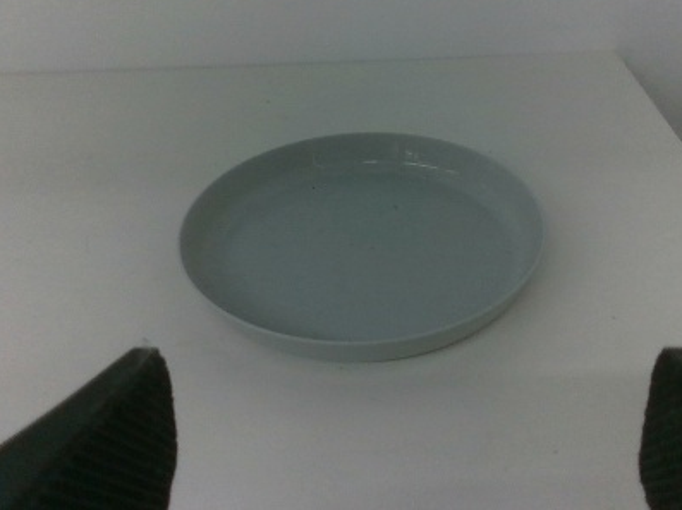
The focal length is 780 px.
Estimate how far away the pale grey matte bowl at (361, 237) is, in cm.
38.7
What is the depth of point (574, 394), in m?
0.322
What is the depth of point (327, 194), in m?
0.444
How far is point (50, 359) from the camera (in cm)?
34.7
